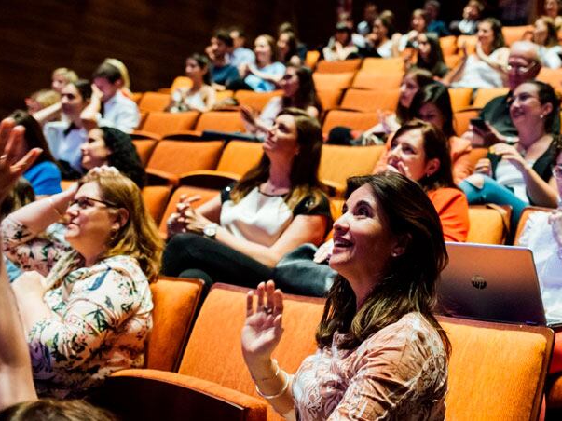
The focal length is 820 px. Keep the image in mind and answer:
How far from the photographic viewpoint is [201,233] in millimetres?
2059

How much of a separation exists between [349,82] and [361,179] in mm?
3750

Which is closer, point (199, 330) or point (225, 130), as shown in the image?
point (199, 330)

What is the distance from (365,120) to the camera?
3466mm

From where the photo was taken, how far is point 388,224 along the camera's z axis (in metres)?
1.09

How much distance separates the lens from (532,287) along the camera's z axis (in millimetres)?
1303

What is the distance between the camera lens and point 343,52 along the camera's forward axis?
593 cm

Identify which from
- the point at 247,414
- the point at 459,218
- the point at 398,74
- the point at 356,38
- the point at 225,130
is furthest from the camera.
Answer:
the point at 356,38

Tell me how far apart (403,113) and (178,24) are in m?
3.58

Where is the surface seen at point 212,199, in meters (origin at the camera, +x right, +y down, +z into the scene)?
(-0.19, -0.03, 2.32)

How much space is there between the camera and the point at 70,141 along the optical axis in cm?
341

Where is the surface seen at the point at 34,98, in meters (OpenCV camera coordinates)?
(-1.17, -0.53, 3.97)

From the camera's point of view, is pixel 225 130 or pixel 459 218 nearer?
pixel 459 218

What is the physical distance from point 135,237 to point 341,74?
139 inches

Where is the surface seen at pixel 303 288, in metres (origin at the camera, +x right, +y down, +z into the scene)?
(0.05, 0.16, 1.71)

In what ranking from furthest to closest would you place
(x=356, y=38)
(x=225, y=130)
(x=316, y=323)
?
(x=356, y=38) → (x=225, y=130) → (x=316, y=323)

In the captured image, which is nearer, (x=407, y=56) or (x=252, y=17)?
(x=407, y=56)

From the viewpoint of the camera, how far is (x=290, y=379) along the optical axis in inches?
47.1

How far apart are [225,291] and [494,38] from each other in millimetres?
3111

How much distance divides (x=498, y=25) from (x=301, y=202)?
264cm

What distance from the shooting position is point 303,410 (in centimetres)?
105

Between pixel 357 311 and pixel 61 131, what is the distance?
105 inches

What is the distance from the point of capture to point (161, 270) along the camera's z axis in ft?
6.13
